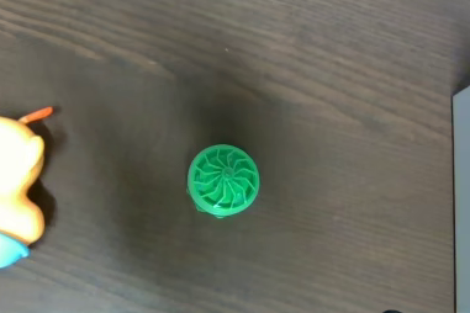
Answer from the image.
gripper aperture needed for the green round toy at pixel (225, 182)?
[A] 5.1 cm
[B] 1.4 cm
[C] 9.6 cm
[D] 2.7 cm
A
